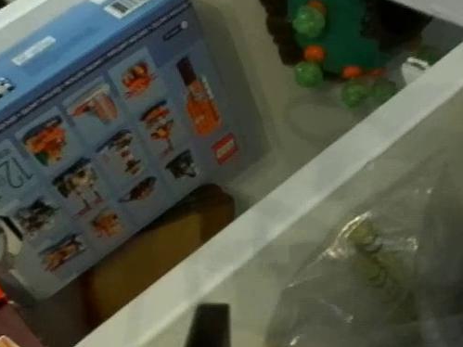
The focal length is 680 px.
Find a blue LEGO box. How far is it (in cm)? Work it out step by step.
Pixel: (73, 137)
Opposite edges: (19, 43), (139, 228)
Size in pixels = sqrt((139 - 19)^2 + (228 - 43)^2) = 221 px
Physical size ≈ 14.6 cm
Depth = focal length * physical size / size in pixels = 680 * 14.6 / 221 = 44.9 cm
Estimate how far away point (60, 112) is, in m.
0.415
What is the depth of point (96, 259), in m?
0.492
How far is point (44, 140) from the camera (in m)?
0.417
